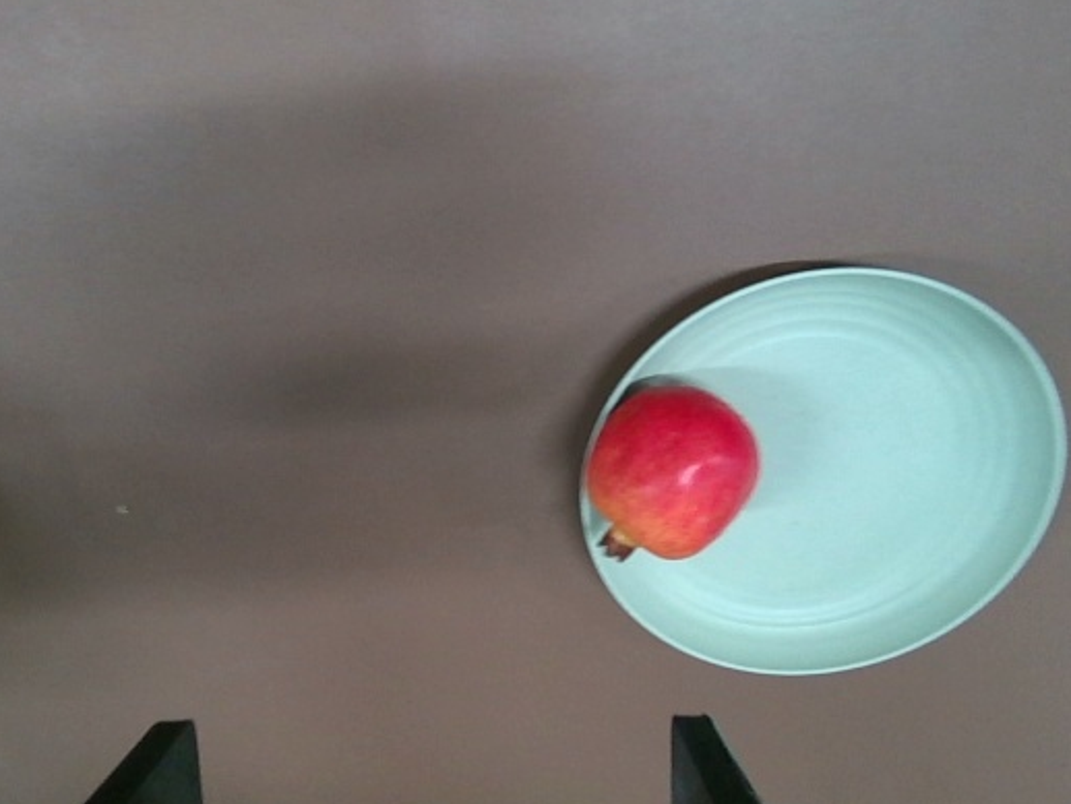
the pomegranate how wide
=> That'd be about 7.5 cm.
